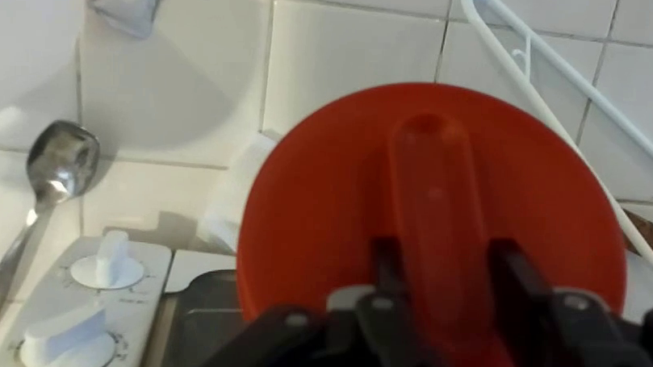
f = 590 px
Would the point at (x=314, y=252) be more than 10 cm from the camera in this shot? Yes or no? yes
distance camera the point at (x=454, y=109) 18.9 cm
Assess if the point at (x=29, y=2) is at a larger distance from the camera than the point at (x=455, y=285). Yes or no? yes
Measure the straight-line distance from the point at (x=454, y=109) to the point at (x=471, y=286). 6.2 cm
